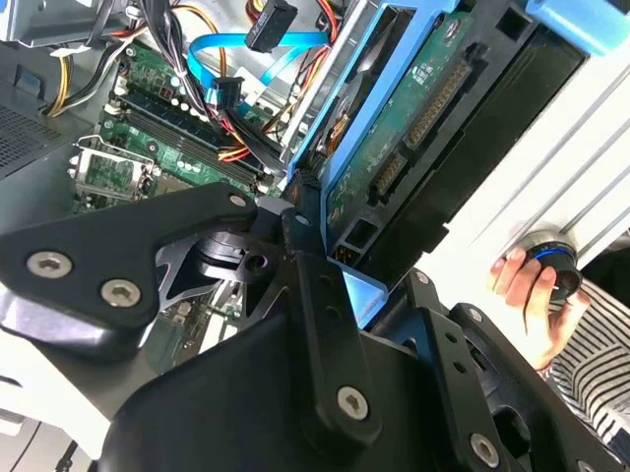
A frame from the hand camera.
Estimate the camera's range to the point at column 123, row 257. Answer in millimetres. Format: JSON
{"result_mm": 73}
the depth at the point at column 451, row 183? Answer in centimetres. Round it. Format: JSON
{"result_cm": 11}
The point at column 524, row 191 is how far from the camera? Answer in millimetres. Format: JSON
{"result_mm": 411}
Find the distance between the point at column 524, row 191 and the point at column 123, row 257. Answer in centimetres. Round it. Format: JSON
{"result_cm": 43}
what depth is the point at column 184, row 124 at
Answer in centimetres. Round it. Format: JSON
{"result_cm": 35}
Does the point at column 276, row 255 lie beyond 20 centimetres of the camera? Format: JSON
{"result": false}
